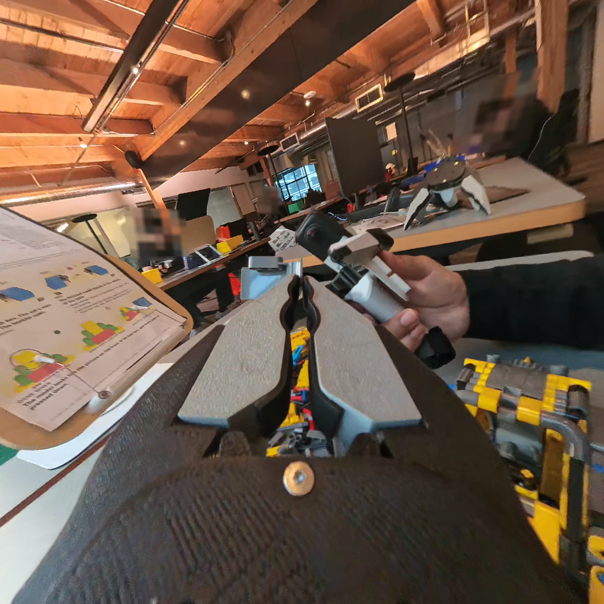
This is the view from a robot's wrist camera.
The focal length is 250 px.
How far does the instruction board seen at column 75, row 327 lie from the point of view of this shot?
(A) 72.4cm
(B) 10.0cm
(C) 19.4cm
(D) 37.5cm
D
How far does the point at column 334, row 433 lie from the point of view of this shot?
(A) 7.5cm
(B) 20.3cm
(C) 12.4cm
A
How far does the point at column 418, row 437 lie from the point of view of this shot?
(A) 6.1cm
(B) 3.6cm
A
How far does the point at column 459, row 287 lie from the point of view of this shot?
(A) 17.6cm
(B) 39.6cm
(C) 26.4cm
C
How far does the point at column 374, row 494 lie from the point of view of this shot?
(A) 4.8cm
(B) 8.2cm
A
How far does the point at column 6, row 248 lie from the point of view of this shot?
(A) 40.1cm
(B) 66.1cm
A
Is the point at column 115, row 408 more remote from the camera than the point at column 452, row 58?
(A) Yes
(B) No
B
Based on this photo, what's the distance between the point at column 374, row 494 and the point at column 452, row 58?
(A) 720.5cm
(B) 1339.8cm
A
